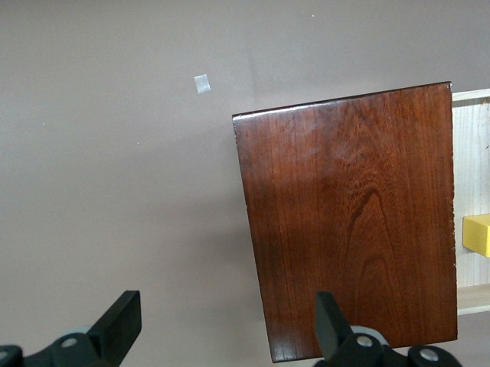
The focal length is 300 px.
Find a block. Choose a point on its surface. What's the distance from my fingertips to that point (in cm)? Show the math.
Where the fingertips would meet: at (228, 298), depth ≈ 16.4 cm
Block: at (476, 235), depth ≈ 44.1 cm
Forward = object depth - fingertip depth = 44.1 - 16.4 = 27.7 cm
Right of the fingertips ≈ 35.4 cm
Down from the fingertips ≈ 1.0 cm
Total distance = √(forward² + right² + down²) = √(27.7² + 35.4² + 1.0²) = 45.0 cm
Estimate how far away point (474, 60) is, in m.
0.527
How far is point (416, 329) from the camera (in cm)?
40.0
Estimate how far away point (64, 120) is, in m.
0.566
